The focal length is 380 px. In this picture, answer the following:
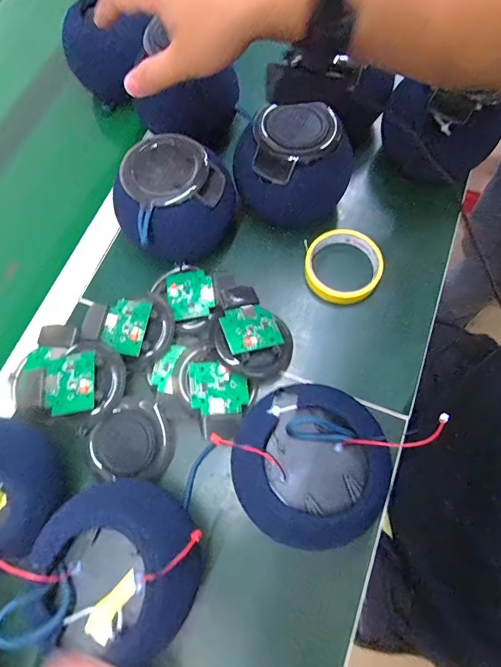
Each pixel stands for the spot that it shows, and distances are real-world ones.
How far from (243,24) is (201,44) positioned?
40 mm

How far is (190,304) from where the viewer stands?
17.11 inches

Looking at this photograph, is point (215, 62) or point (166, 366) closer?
point (215, 62)

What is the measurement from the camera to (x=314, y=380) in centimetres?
42.1

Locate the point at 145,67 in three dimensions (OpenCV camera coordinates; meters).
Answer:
(-0.091, -0.229, 0.327)

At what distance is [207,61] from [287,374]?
301 millimetres

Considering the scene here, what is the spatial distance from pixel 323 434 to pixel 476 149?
15.79 inches

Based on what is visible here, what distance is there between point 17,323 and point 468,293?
1.120 meters

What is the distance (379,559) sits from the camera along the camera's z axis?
500mm

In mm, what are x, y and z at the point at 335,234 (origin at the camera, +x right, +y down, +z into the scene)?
(104, -121, 461)

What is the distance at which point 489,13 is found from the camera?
0.962 feet

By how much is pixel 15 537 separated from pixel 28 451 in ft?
0.241

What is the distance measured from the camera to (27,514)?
12.68 inches

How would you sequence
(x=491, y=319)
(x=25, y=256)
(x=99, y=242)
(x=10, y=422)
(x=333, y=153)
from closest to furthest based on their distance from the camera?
(x=10, y=422) < (x=333, y=153) < (x=99, y=242) < (x=25, y=256) < (x=491, y=319)

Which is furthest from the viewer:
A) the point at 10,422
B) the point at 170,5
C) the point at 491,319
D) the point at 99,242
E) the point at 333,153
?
the point at 491,319

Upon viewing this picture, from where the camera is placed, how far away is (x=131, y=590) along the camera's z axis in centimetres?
29.3

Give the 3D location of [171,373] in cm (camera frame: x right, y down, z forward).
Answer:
(-8.5, 4.3, 40.9)

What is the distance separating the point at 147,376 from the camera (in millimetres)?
416

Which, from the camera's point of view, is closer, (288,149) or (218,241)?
(288,149)

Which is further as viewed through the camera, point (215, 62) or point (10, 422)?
point (10, 422)

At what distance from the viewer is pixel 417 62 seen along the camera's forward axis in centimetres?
44.3

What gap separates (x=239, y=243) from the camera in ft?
1.573
